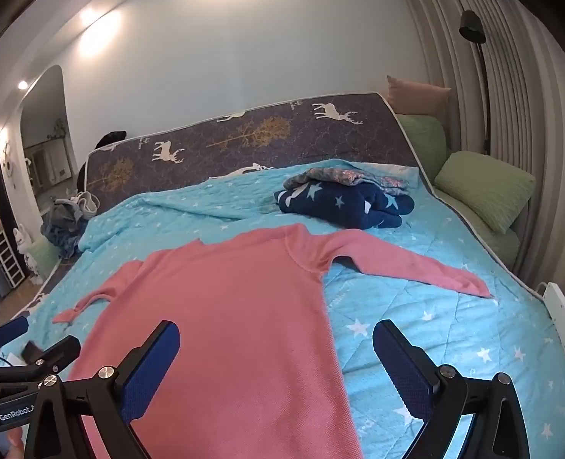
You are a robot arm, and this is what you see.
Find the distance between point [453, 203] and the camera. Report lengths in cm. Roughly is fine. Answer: Roughly 81cm.
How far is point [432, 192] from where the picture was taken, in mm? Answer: Roughly 865mm.
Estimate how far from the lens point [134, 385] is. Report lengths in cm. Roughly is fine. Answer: Roughly 6cm.
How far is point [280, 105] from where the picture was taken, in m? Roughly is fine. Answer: Roughly 1.23m.
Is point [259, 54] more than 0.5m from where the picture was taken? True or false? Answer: True.
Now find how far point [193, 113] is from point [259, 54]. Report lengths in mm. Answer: Roughly 553mm.
